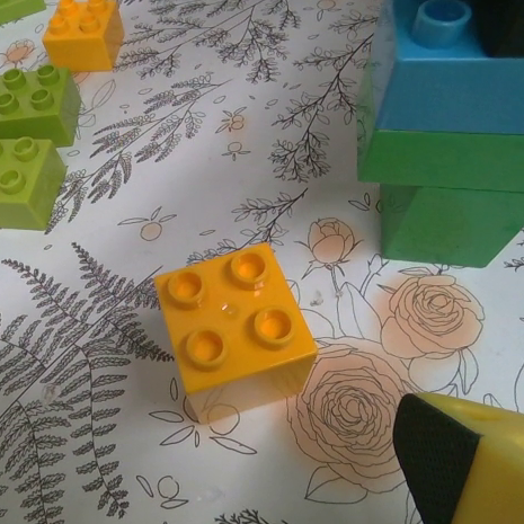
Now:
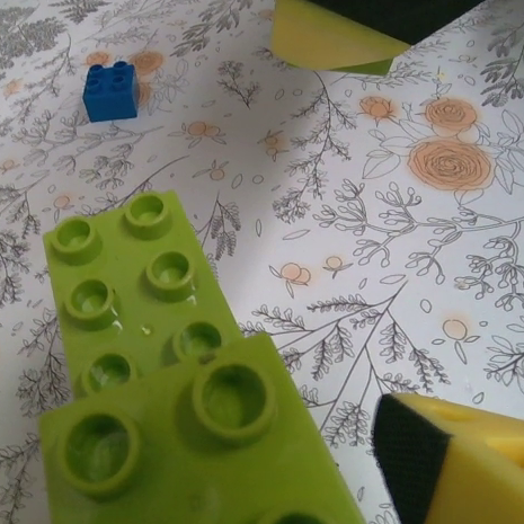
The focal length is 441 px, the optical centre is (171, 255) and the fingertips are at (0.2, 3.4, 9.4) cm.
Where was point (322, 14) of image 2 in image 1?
out of view
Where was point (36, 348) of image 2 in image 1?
[293, 124]
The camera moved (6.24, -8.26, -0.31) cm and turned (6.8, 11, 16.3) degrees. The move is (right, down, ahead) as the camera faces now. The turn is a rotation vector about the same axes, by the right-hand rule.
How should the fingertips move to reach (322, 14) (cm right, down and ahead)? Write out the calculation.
In image 1: out of view, so can't triangulate
Depth ≈ 10.2 cm
Right of the camera = (x - centre x) * depth / focal length = (322 - 171) * 10.2 / 441 = 3.5 cm
Down from the camera = (y - centre y) * depth / focal length = (14 - 255) * 10.2 / 441 = -5.6 cm
From the fingertips = (right, down, depth) - fingertips = (3.5, -5.6, 10.2) - (0.2, 3.4, 9.4) = (3.3, -9.0, 0.8) cm
Between the fingers? no
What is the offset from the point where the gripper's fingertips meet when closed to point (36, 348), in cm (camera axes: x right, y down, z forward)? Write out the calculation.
In image 1: (293, 124)
Lens distortion: small
Corrected for the turn = (293, 124) rotated by (-6.8, -11, -16.3) degrees = (172, 166)
Parallax in y = 166 - 348 = -182 px
Pixels from centre = 166 - 255 = -89 px
Depth = (focal length * move down - pixels from centre * move ahead) / parallax = (441 * (-8.26) - (-89) * (-0.31)) / (-182) = (-3642.66 - 27.59) / (-182) = -3670.25 / (-182) = 20.2 cm
Right of the camera = (x - centre x) * depth / focal length = (36 - 171) * 20.2 / 441 = -6.2 cm
Down from the camera = (y - centre y) * depth / focal length = (348 - 255) * 20.2 / 441 = 4.3 cm
From the fingertips = (right, down, depth) - fingertips = (-6.2, 4.3, 20.2) - (0.2, 3.4, 9.4) = (-6.4, 0.9, 10.8) cm
Between the fingers? no
